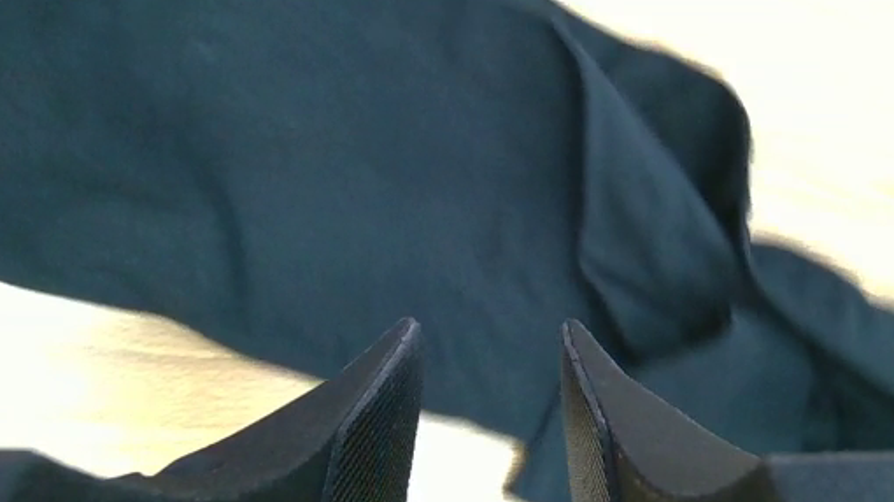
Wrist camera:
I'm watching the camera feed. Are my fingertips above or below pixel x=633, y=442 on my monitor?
The fingertips appear above pixel x=633, y=442 in the image.
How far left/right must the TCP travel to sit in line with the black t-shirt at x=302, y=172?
0.080 m left or so.
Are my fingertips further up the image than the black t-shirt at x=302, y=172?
No.
